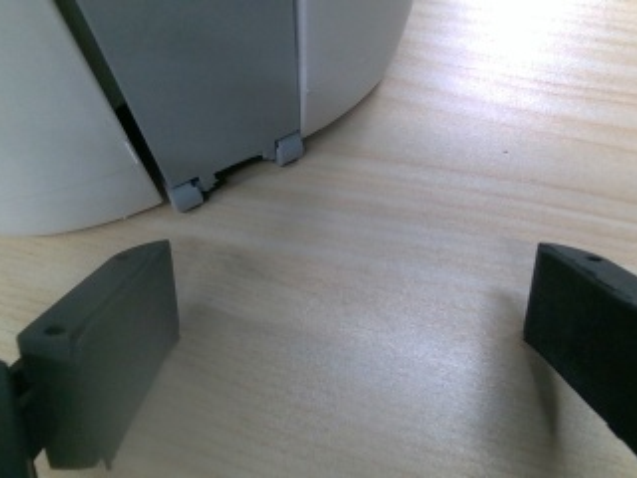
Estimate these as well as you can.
(1) How much distance separates the camera from the spot at pixel (331,335)?
Solution: Approx. 102 mm.
(2) I'm trying to figure out if the spot at pixel (32,236) or the spot at pixel (540,68) is closer to the camera. Which?
Solution: The spot at pixel (32,236).
(3) What depth does the camera see the spot at pixel (299,459) at?
Solution: Approx. 89 mm.
